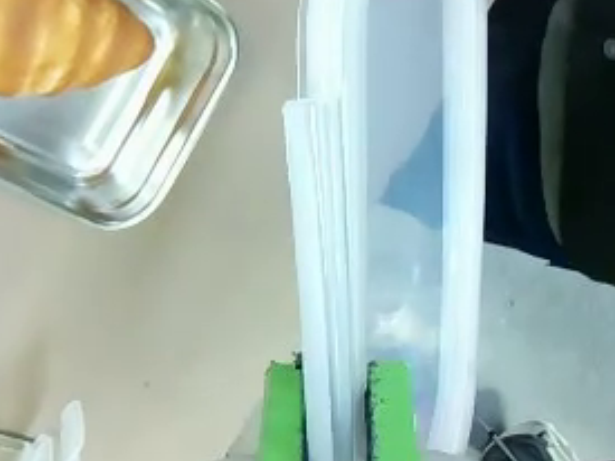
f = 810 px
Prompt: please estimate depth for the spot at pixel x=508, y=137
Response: 0.684m.

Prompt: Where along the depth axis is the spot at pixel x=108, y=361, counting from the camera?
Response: That's 0.493m.

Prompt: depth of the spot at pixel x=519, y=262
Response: It's roughly 2.246m from the lens.

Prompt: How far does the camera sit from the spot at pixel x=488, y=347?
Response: Somewhere near 2.301m.

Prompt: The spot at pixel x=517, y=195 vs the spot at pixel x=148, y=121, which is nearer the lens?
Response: It looks like the spot at pixel x=148, y=121 is nearer.

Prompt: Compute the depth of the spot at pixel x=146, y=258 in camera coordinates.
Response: 0.484m, roughly.

